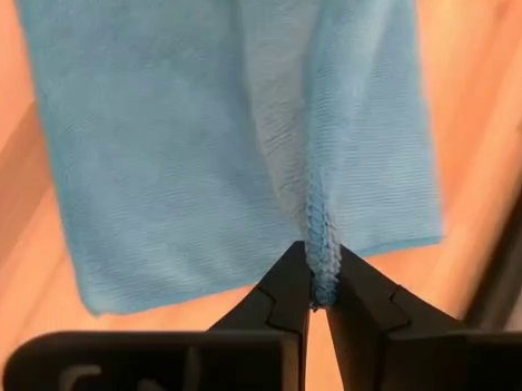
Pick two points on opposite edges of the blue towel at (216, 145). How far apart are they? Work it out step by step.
Real size: about 21.1 cm
Opposite edges: (50, 152), (430, 137)
Size in pixels = sqrt((430 - 50)^2 + (152 - 137)^2) = 380 px
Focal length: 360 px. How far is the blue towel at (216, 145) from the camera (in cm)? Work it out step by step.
Distance from the camera = focal length * real size / size in pixels = 360 * 21.1 / 380 = 20.0 cm
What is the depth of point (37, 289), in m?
0.182
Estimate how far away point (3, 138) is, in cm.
18.0
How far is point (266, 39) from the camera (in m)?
0.190
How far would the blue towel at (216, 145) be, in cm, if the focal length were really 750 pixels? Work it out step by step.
Distance from the camera = focal length * real size / size in pixels = 750 * 21.1 / 380 = 41.6 cm
